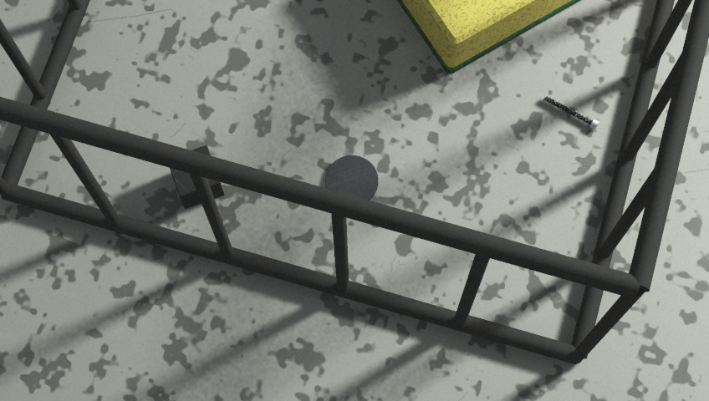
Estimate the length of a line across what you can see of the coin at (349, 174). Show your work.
Real size ~ 2.3 cm
Edges: (328, 168), (377, 182)
Size in pixels = sqrt((377 - 328)**2 + (182 - 168)**2) = 51 px
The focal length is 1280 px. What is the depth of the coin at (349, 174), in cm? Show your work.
Depth = focal length * real size / size in pixels = 1280 * 2.3 / 51 = 57.7 cm
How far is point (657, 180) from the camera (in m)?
0.438
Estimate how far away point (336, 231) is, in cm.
46.5
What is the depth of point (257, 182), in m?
0.438
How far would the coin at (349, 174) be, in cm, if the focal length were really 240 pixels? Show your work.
Depth = focal length * real size / size in pixels = 240 * 2.3 / 51 = 10.8 cm
